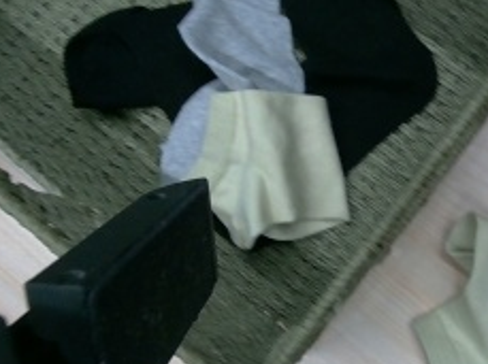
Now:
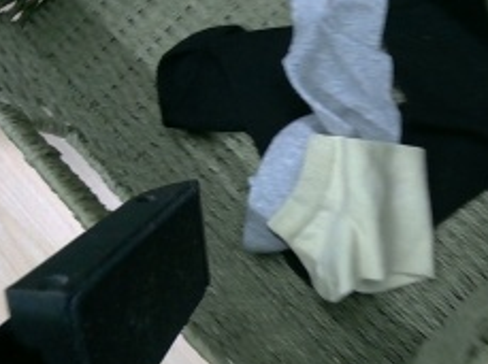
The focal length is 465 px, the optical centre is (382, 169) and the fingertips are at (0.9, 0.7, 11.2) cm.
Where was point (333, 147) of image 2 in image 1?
[234, 102]
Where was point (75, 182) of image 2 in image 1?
out of view
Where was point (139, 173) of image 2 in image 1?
[53, 154]
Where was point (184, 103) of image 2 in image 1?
[93, 84]
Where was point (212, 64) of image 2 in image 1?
[118, 45]
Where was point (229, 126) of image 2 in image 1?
[139, 101]
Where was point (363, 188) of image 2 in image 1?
[265, 136]
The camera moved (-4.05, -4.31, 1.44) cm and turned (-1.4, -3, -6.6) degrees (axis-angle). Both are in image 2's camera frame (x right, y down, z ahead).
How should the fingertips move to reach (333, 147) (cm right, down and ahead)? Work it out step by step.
Match in image 1: (234, 102)
Lens distortion: small
Without the rotation = (234, 102) rotated by (1.4, 3, 6.6) degrees = (269, 76)
Shift in y = 76 - 147 = -71 px
Pixels from centre = 76 - 169 = -93 px
Depth = (focal length * move down - pixels from centre * move ahead) / shift = (465 * (-4.31) - (-93) * 1.44) / (-71) = (-2004.15 - (-133.92)) / (-71) = -1870.23 / (-71) = 26.3 cm
Right of the camera = (x - centre x) * depth / focal length = (333 - 382) * 26.3 / 465 = -2.8 cm
Down from the camera = (y - centre y) * depth / focal length = (147 - 169) * 26.3 / 465 = -1.2 cm
Offset = (right, down, depth) - fingertips = (-2.8, -1.2, 26.3) - (0.9, 0.7, 11.2) = (-3.7, -1.9, 15.1) cm
Is that point where the fingertips would close? no
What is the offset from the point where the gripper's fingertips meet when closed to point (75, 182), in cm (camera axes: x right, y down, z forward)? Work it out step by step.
Match in image 1: out of view, so can't triangulate
Depth by eye ≈ 21.1 cm
Right of the camera ≈ -14.1 cm
Down from the camera ≈ 0.6 cm
Offset = (right, down, depth) - fingertips = (-14.1, 0.6, 21.1) - (0.9, 0.7, 11.2) = (-15.0, -0.1, 9.9) cm
Is that point where the fingertips would close? no
